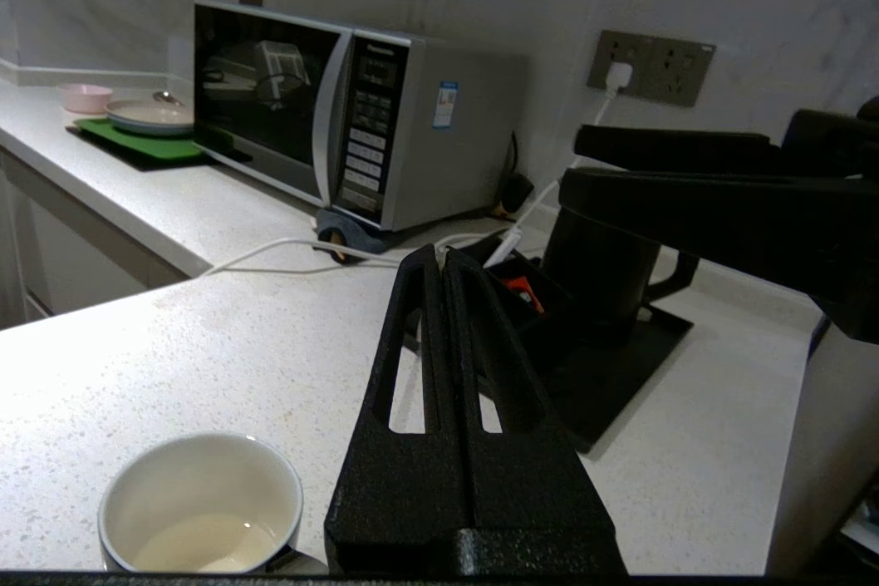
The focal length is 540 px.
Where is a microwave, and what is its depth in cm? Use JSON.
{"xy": [342, 129], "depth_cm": 76.2}
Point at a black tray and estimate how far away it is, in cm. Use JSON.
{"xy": [641, 361], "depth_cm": 61.5}
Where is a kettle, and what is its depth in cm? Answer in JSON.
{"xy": [599, 267], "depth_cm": 61.9}
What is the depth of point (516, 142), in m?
0.99
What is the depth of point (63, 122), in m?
1.12
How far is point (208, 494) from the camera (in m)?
0.30
